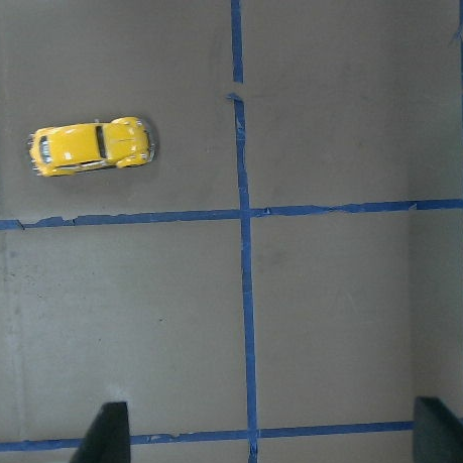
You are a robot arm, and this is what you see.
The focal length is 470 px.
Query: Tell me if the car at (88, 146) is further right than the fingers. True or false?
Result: False.
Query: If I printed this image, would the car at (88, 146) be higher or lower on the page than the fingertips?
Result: Higher.
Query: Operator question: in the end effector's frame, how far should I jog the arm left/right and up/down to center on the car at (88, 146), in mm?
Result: 156 mm left, 124 mm up.
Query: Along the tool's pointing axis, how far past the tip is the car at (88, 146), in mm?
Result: 313 mm.
